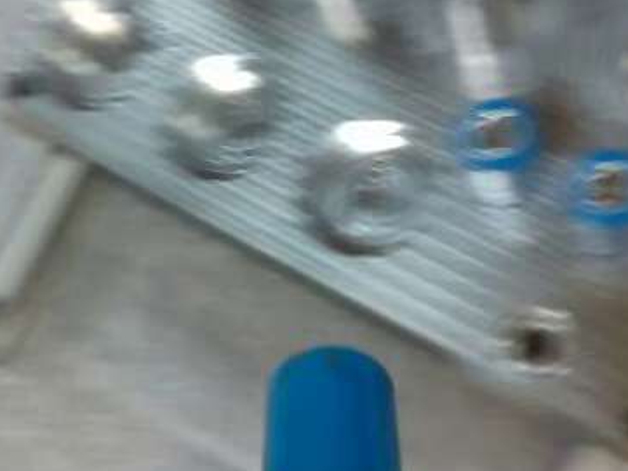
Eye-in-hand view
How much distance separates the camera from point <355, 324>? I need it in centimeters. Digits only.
36.3
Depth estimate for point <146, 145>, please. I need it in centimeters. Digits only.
33.2
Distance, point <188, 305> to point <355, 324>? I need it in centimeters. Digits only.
6.2
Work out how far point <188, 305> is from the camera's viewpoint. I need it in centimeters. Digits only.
37.9
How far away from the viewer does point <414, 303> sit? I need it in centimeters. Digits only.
30.2
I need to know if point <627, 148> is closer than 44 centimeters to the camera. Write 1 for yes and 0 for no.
1
